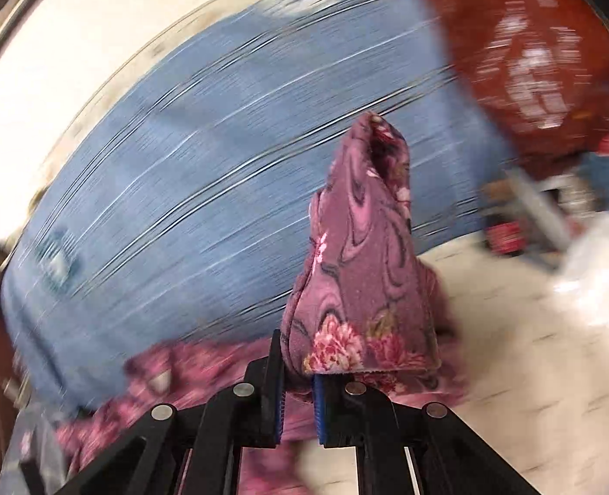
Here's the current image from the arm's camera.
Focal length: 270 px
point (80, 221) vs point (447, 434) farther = Point (80, 221)
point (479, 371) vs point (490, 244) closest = Point (479, 371)
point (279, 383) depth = 0.078 meters
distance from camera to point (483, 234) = 0.292 meters
